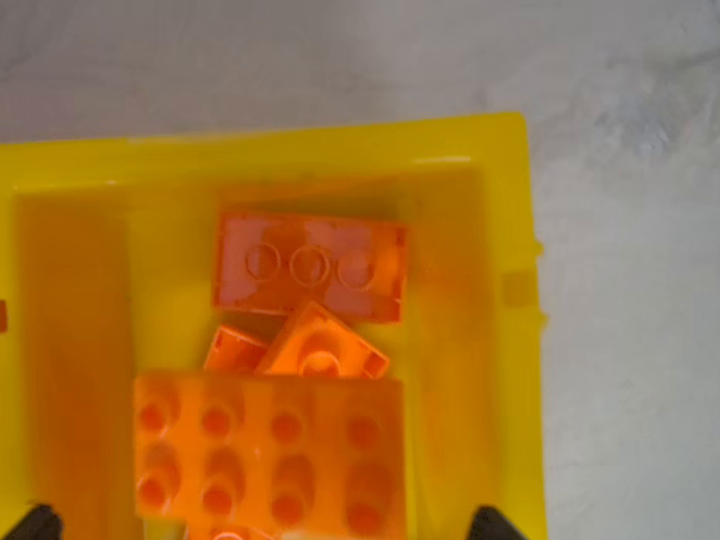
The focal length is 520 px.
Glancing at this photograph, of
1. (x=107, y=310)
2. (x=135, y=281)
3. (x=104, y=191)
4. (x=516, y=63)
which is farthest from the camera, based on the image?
(x=516, y=63)

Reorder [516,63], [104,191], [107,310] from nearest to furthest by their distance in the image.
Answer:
[104,191] < [107,310] < [516,63]

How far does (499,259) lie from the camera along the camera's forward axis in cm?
11.6

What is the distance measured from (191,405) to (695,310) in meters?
0.18

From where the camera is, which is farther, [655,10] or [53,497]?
[655,10]

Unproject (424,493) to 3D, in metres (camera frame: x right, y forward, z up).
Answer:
(0.020, 0.184, -0.070)

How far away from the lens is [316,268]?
0.17 m

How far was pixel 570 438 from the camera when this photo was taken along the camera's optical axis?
0.20m

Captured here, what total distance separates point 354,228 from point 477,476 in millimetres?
77

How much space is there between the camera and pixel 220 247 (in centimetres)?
16.7

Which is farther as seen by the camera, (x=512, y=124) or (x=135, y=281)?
(x=135, y=281)

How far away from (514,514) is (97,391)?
4.29 inches

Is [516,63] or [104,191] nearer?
[104,191]

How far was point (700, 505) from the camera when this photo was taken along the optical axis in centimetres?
21.1

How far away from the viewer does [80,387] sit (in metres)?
0.13

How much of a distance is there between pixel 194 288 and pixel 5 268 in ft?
0.26

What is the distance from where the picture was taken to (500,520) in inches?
3.82

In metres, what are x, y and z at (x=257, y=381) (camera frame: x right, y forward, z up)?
(-0.028, 0.138, -0.028)

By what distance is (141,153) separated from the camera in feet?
0.34

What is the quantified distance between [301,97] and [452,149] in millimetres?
88

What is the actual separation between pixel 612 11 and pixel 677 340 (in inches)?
4.34

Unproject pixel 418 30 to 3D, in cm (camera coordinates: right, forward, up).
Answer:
(1.9, 19.0, 8.0)

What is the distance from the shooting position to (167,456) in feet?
0.44
